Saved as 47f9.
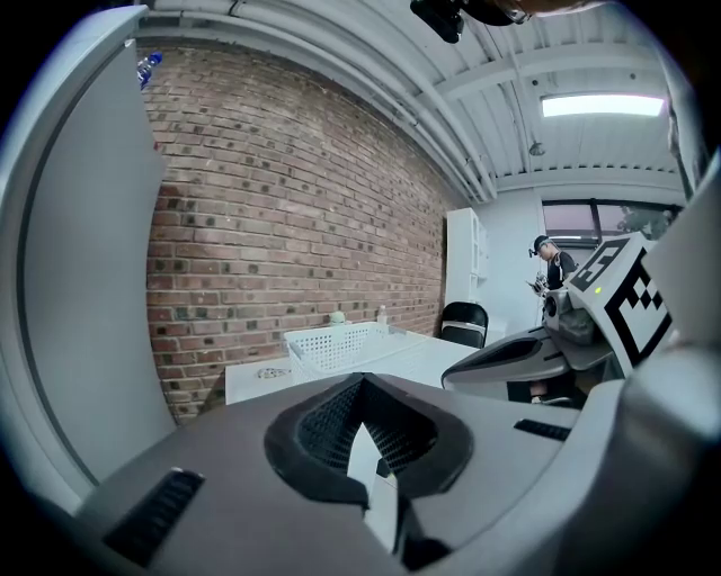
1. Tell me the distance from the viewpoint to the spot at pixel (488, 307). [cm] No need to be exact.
221 cm.
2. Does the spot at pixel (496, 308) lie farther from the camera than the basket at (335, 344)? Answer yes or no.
Yes.
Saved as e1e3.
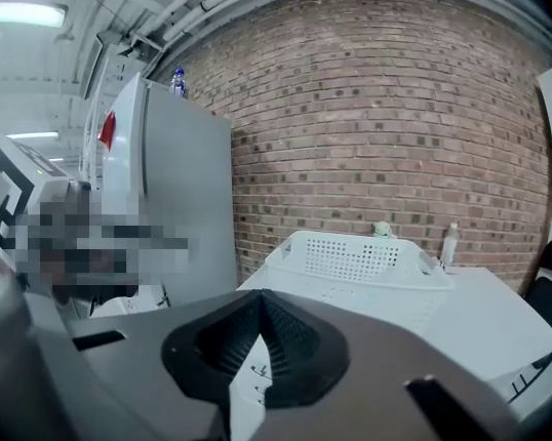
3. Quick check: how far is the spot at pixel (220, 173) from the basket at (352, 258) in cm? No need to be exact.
71 cm.
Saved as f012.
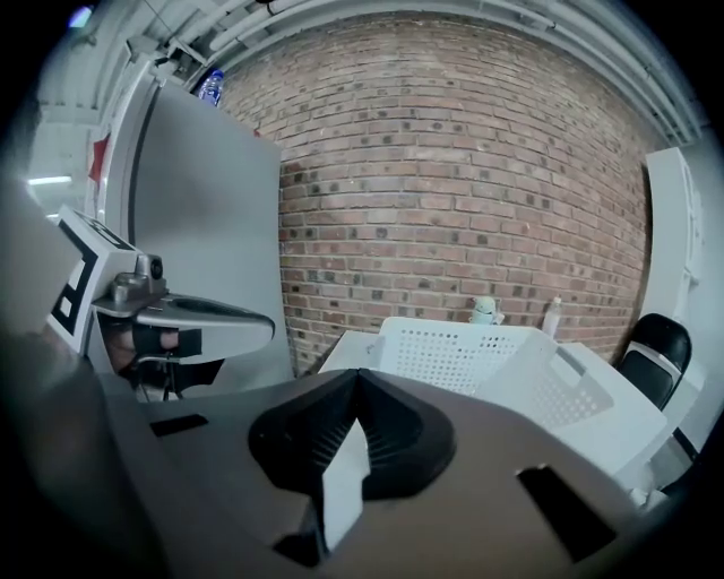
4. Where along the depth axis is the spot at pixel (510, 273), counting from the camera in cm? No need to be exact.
52 cm.
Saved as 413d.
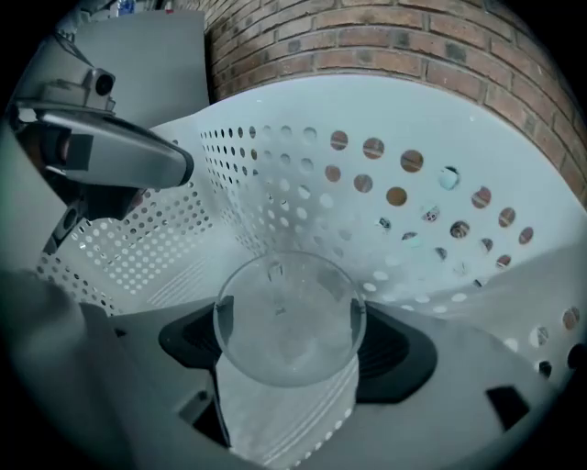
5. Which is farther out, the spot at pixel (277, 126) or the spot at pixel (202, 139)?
The spot at pixel (202, 139).
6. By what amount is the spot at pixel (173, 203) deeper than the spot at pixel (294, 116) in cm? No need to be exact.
10 cm.
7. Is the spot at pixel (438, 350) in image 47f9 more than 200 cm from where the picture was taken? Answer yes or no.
No.
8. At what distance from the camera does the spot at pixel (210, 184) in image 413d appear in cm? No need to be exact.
18 cm.
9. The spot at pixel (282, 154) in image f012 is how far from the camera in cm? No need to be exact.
60 cm.
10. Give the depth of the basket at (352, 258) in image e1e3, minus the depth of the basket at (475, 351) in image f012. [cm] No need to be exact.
13 cm.
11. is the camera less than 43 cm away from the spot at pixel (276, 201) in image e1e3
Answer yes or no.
No.
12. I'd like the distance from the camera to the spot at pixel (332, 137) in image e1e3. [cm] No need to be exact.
66 cm.
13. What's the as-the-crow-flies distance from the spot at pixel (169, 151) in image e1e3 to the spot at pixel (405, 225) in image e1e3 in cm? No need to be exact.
104 cm.
